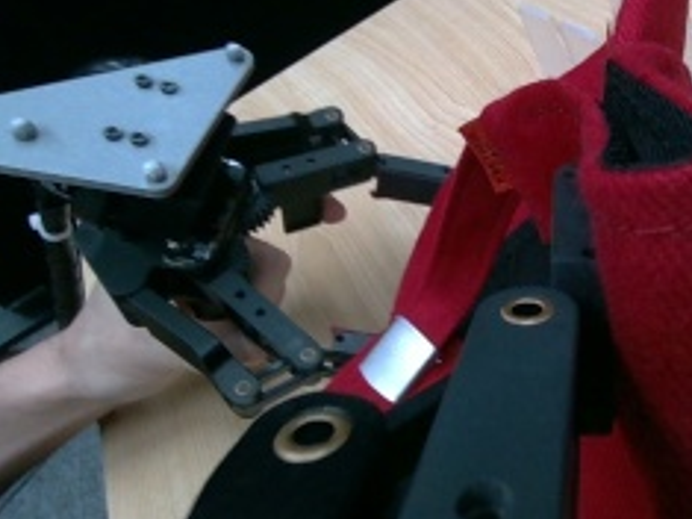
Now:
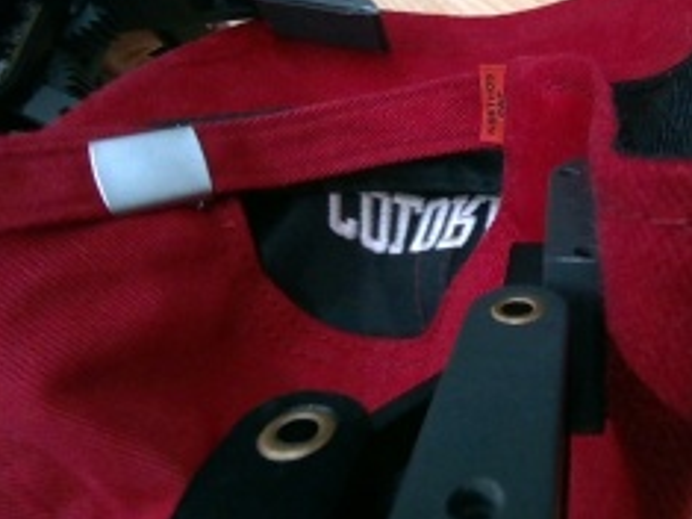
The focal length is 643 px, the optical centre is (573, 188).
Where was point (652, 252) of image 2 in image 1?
on the gripper
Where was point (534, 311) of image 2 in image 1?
on the gripper
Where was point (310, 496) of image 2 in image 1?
on the gripper
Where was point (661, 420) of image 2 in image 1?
on the gripper
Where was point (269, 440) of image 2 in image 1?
on the gripper
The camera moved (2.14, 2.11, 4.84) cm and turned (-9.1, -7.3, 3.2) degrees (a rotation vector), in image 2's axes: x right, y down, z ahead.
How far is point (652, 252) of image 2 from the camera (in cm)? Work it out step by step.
In image 1: it moves with the camera, so can't triangulate
Depth ≈ 6.7 cm
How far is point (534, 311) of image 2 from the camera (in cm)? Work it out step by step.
In image 1: it moves with the camera, so can't triangulate
Depth ≈ 7.5 cm
